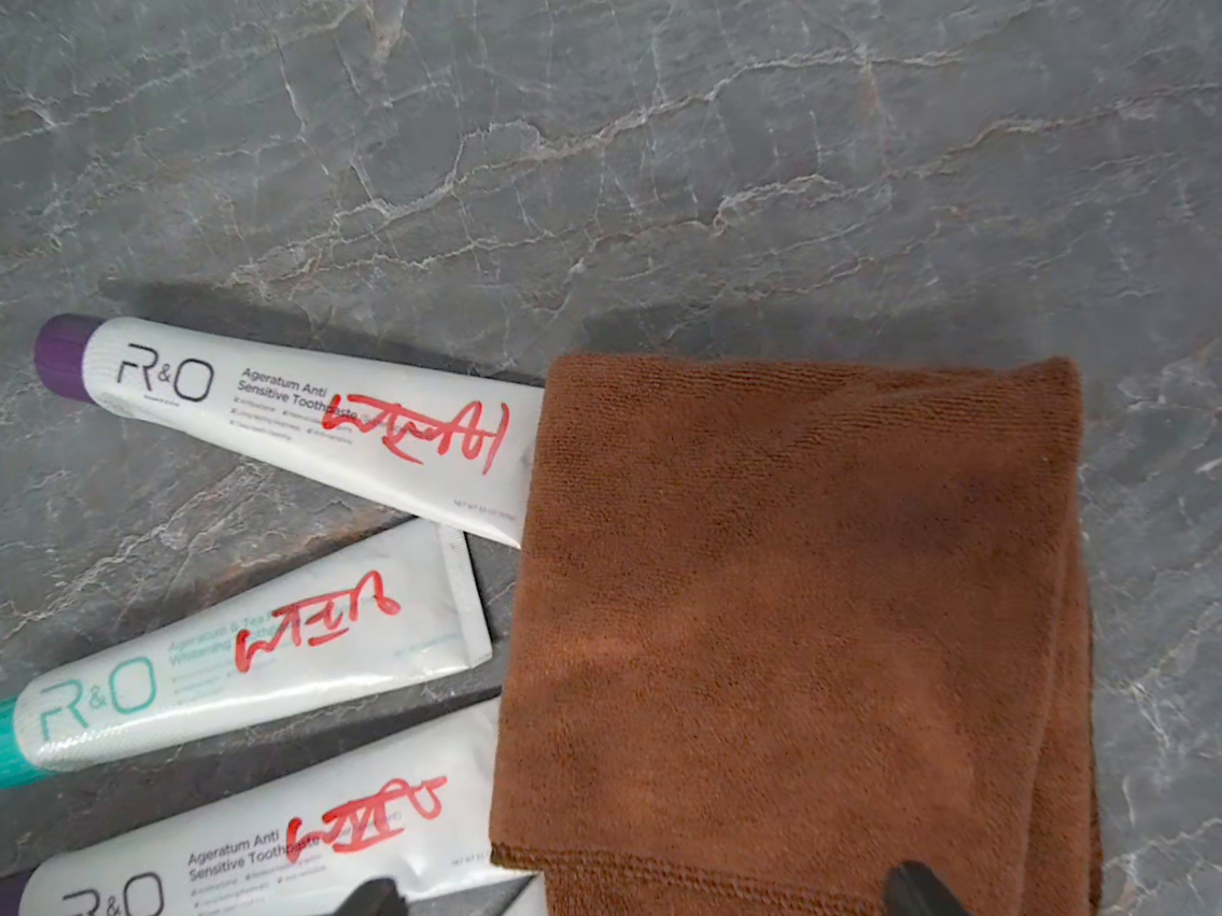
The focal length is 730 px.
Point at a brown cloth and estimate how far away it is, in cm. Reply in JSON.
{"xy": [802, 672], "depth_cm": 19.2}
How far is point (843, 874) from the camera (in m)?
0.183
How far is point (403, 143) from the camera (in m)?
0.255
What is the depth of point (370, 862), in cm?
21.6
